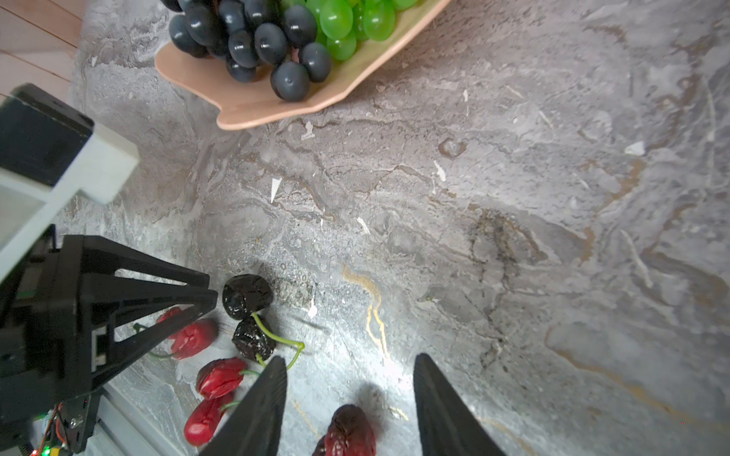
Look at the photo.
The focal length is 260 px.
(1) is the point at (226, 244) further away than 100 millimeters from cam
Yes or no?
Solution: yes
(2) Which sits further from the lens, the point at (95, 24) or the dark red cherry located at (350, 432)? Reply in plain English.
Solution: Out of the dark red cherry located at (350, 432) and the point at (95, 24), the one further from the camera is the point at (95, 24).
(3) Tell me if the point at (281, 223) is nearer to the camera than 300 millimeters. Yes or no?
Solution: yes
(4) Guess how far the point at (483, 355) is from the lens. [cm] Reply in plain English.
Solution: From the lens, the point at (483, 355) is about 12.7 centimeters away.
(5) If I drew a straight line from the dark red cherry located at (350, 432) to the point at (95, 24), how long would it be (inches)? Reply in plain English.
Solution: The estimated distance from the point at (95, 24) to the dark red cherry located at (350, 432) is 27.2 inches.
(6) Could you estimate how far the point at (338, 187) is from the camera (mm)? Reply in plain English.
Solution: In camera coordinates, the point at (338, 187) has a depth of 177 millimeters.
